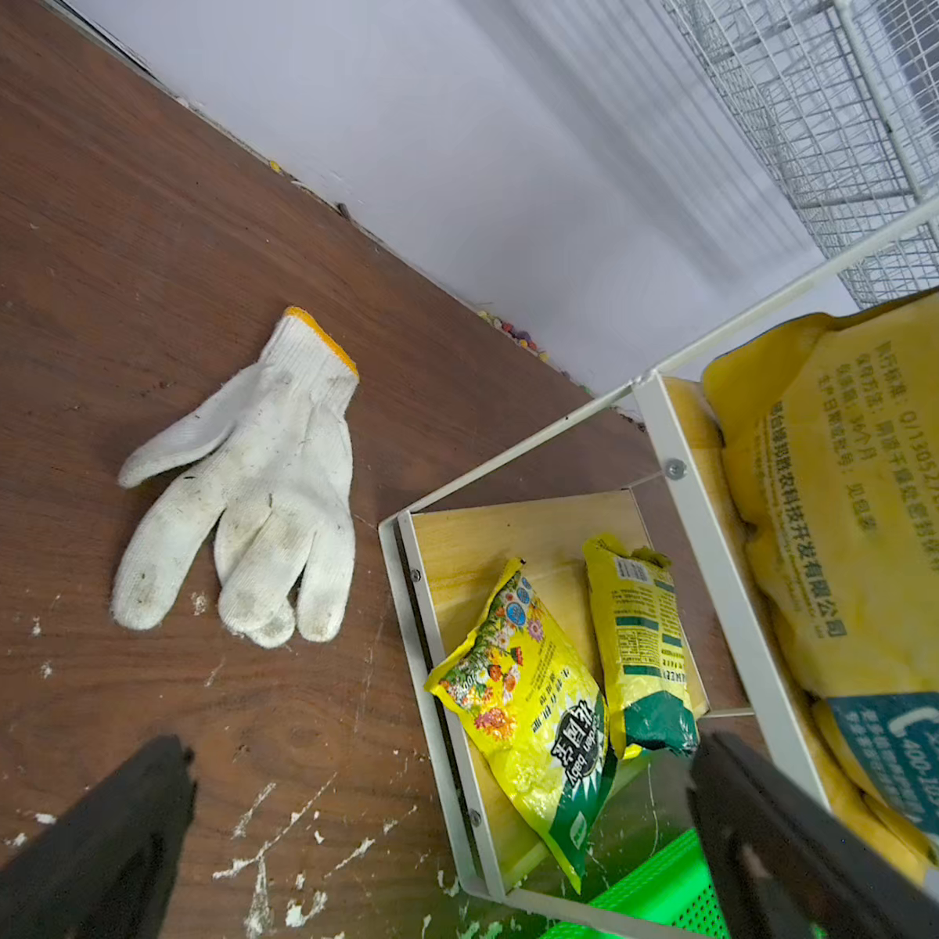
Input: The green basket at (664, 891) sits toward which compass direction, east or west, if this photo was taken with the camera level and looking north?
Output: east
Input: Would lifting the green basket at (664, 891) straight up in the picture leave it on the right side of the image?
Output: yes
